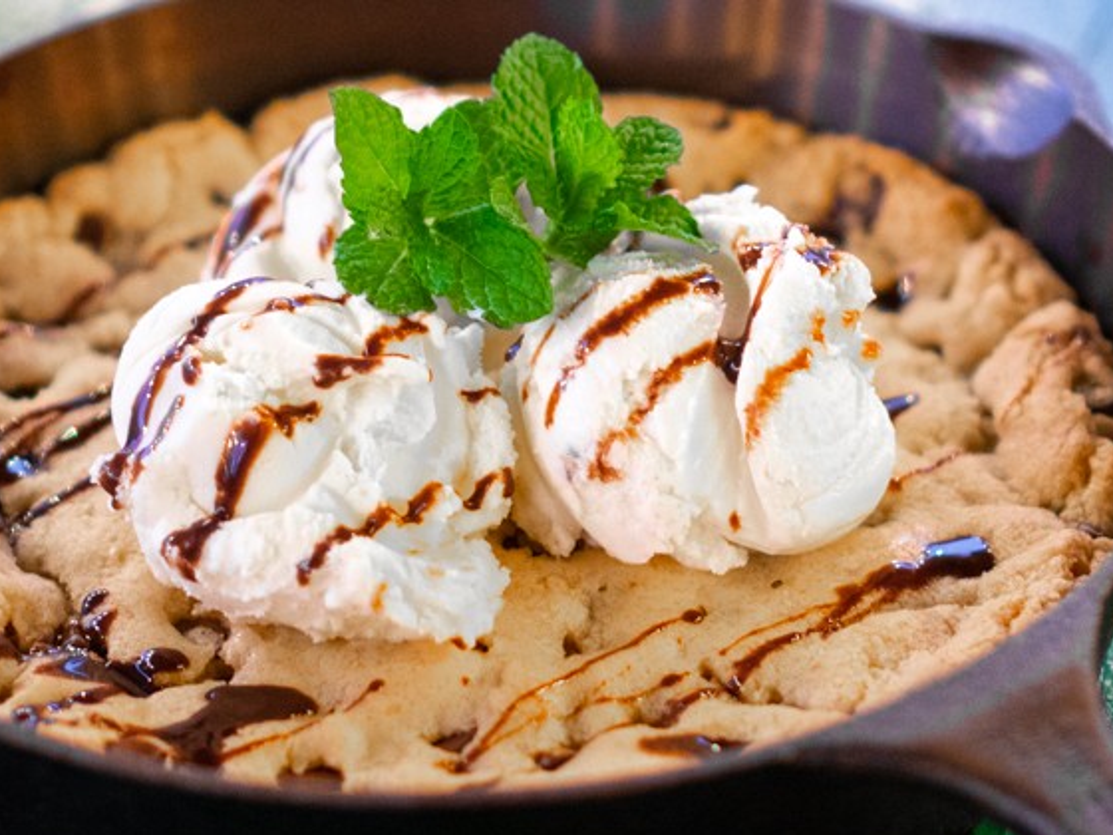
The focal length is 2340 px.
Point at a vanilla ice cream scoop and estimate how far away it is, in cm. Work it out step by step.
Position in the image: (313, 462)
Opposite edges: (122, 362), (507, 577)
Apparent span = sqrt((507 - 122)^2 + (577 - 362)^2) = 441 px
Physical span ≈ 6.2 cm
Distance from the camera = focal length * physical span / apparent span = 2340 * 6.2 / 441 = 32.9 cm
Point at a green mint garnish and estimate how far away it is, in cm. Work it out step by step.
Position in the image: (485, 179)
Opposite edges: (338, 243), (680, 144)
Apparent span = sqrt((680 - 338)^2 + (243 - 144)^2) = 356 px
Physical span ≈ 5.3 cm
Distance from the camera = focal length * physical span / apparent span = 2340 * 5.3 / 356 = 34.8 cm
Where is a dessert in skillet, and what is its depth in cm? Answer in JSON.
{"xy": [460, 438], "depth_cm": 33.6}
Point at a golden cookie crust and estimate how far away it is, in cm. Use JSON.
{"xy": [579, 635], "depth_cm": 34.0}
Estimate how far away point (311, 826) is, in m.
0.28
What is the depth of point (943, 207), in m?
0.42
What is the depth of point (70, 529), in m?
0.35
